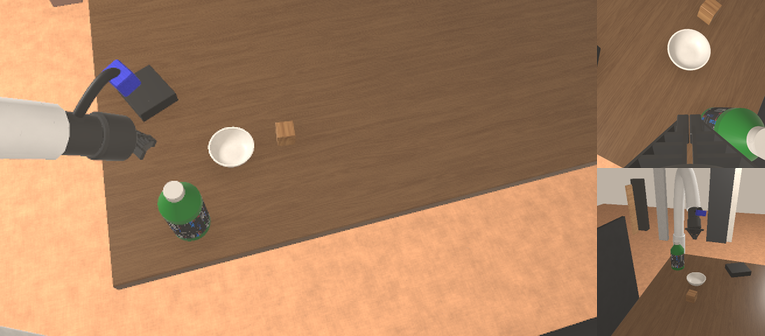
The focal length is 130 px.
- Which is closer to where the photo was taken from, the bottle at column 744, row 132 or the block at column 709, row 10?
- The bottle is closest.
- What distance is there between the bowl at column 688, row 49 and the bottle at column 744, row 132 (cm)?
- Somewhere around 19.8 cm.
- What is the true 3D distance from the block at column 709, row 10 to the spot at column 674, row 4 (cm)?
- roughly 8.5 cm
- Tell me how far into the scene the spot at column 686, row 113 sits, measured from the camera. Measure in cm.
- Depth: 27.0 cm.
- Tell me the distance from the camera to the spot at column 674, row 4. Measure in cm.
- It's about 30.6 cm away.
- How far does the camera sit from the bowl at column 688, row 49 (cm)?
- 28.8 cm or so.
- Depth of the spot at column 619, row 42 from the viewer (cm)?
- Close to 27.8 cm.
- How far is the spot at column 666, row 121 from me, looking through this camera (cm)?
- 26.3 cm, roughly.
